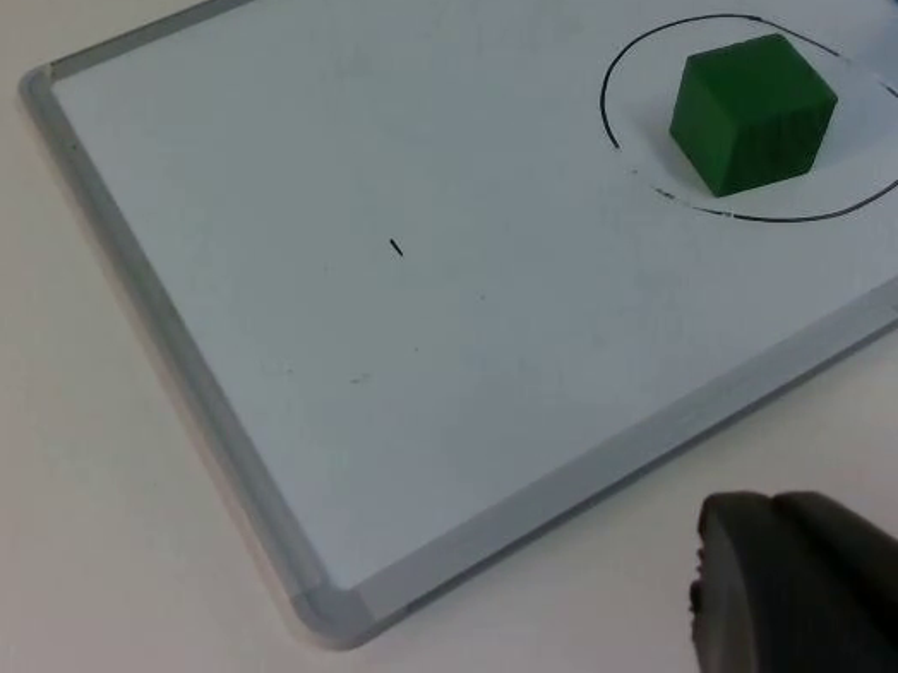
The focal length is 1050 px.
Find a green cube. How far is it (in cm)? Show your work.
Location: (754, 107)
Edge pixels: (735, 44), (771, 182)
Span in pixels = √((771 − 735)² + (182 − 44)²) = 143 px
Actual span ≈ 6.8 cm
Depth = focal length × actual span / span in pixels = 1050 × 6.8 / 143 = 49.9 cm
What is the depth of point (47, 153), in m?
0.584
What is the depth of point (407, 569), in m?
0.406
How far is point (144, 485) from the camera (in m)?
0.443
